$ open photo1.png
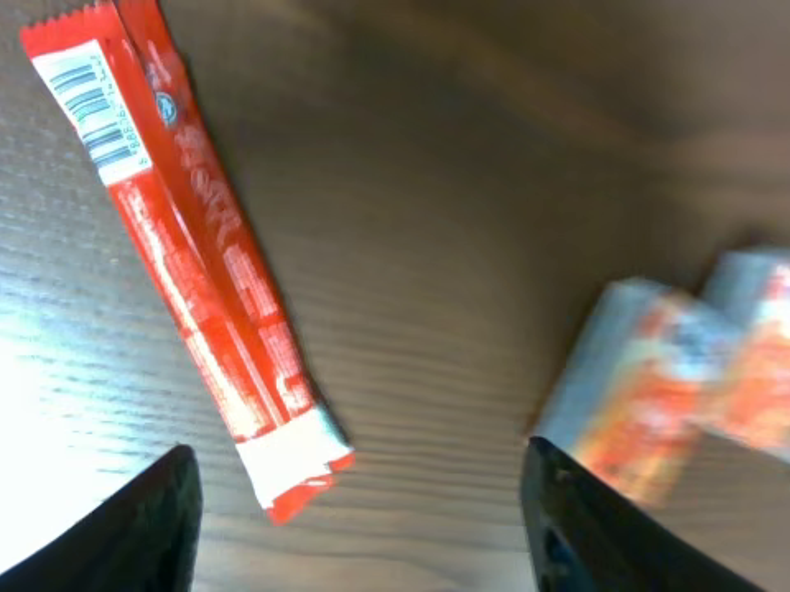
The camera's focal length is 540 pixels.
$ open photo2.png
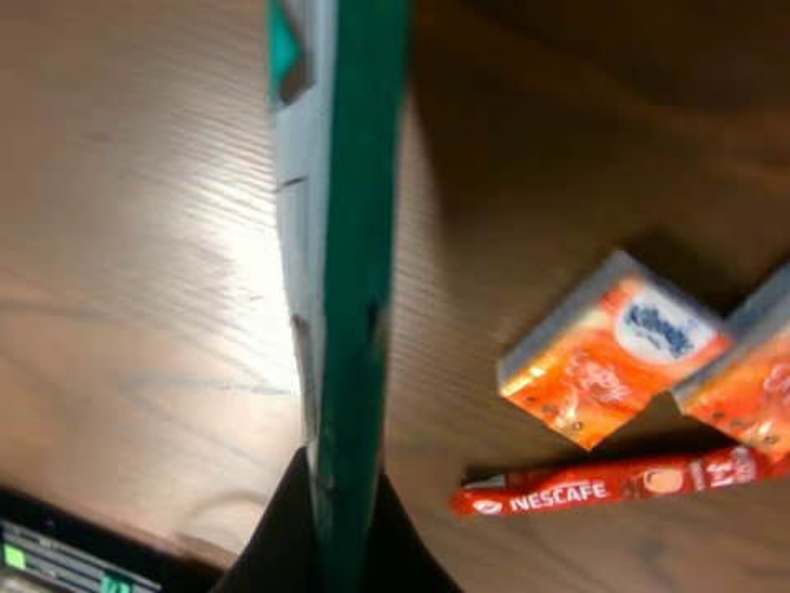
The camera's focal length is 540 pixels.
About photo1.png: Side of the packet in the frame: left.
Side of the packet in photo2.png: right.
